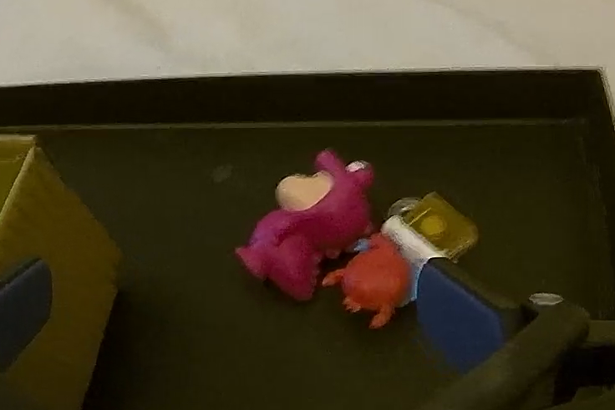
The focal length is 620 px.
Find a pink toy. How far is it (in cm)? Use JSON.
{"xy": [323, 212], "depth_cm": 24.4}
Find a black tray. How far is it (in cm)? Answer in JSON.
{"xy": [180, 163], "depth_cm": 32.1}
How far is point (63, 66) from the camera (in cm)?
44.2
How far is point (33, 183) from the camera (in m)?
0.207
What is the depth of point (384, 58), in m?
0.359
